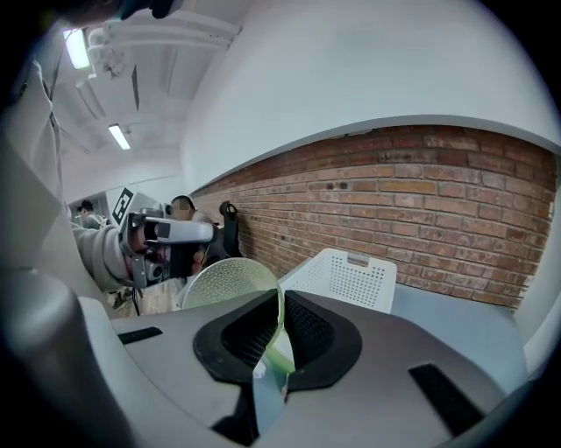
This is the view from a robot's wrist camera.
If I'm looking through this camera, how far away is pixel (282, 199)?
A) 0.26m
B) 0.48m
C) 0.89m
C
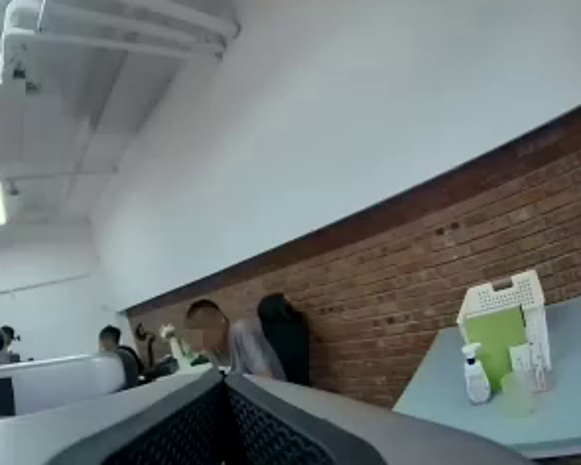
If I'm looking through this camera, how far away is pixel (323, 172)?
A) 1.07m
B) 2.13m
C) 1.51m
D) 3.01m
C
